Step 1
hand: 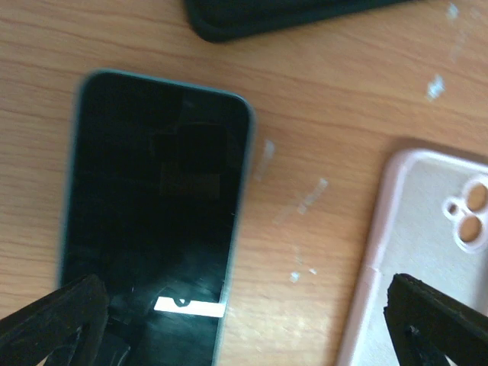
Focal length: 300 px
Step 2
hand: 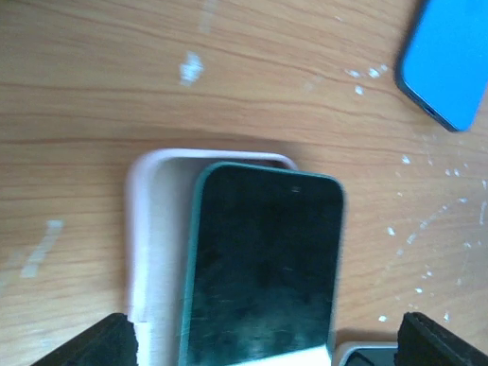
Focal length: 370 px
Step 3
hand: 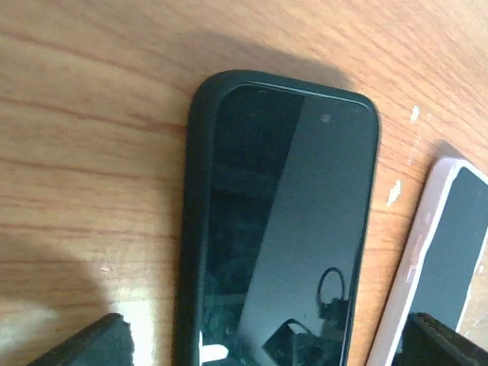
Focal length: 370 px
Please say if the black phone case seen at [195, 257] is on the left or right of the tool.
left
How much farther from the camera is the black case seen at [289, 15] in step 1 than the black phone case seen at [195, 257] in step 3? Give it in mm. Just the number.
27
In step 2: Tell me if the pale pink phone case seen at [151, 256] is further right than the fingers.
no
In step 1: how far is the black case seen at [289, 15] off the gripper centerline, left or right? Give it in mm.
18 right
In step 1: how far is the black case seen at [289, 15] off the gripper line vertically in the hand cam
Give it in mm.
84 up
